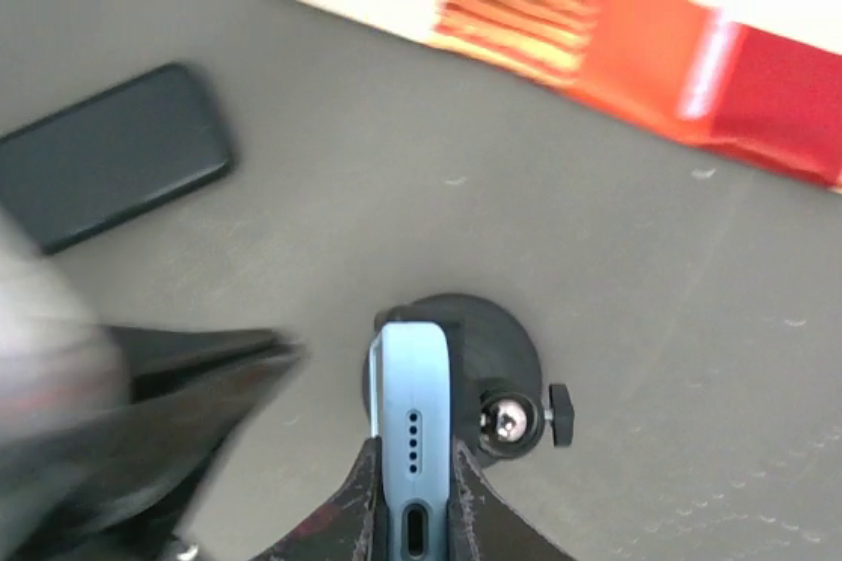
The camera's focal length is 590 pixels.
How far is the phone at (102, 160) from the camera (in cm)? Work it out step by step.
Real size ≈ 14.2 cm
Edge pixels: (3, 206), (216, 109)
Size in the image = √((216 − 3)² + (206 − 109)²) = 234 px
Distance = focal length × real size ÷ size in the image = 590 × 14.2 ÷ 234 = 35.8 cm
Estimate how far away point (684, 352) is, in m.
0.383
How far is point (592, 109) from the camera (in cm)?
37.5
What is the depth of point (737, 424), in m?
0.385
